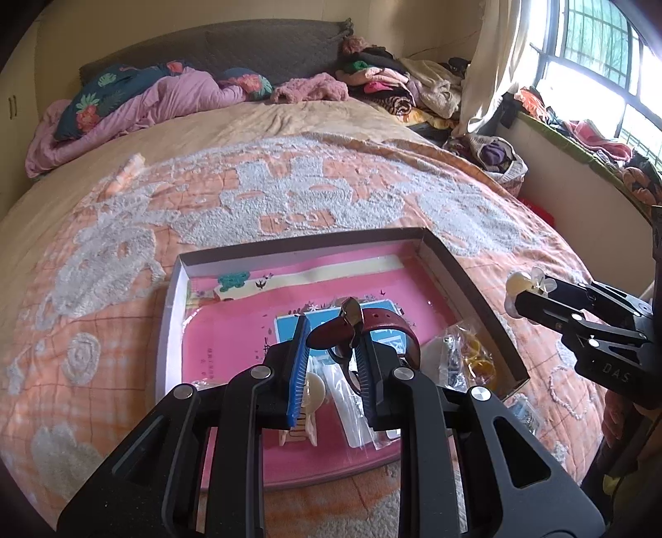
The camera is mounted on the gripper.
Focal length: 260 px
What's the range from the camera to the dark red watch strap at column 372, row 320 (m)? Roughly is fine. Format: JSON
Answer: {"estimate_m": 0.11}
The clip at column 528, row 285 — depth (m)? Roughly is fine. Format: JSON
Answer: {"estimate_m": 0.15}
From the dark red watch strap at column 372, row 320, how far is point column 188, row 138 (m)? Roughly is fine. Format: JSON
Answer: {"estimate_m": 0.85}
Can you tell how far the shallow box at column 456, row 277 is from the camera (m)? Roughly is fine. Format: JSON
Answer: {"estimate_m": 0.27}
